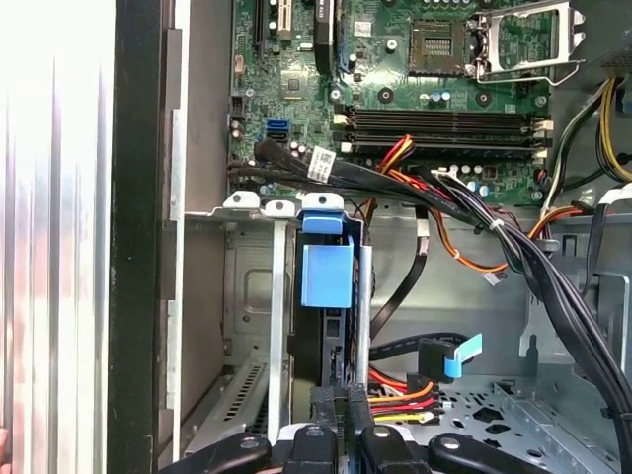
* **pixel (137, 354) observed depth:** 15.2cm
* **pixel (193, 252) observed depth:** 23.8cm
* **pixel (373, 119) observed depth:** 29.3cm
